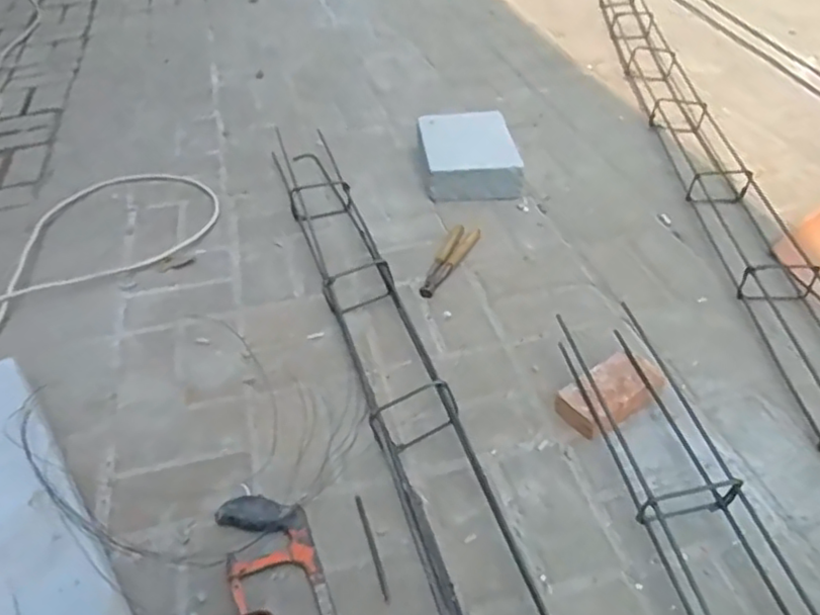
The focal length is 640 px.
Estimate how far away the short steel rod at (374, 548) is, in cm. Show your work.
Edges: (357, 495), (388, 602)
Real size ≈ 14.3 cm
Size in pixels = sqrt((388 - 357)^2 + (602 - 495)^2) = 111 px
Depth = focal length * real size / size in pixels = 640 * 14.3 / 111 = 82.5 cm
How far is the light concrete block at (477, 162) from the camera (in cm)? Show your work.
Edges: (424, 156), (521, 157)
Real size ≈ 21.4 cm
Size in pixels = sqrt((521 - 424)^2 + (157 - 156)^2) = 97 px
Depth = focal length * real size / size in pixels = 640 * 21.4 / 97 = 141.2 cm
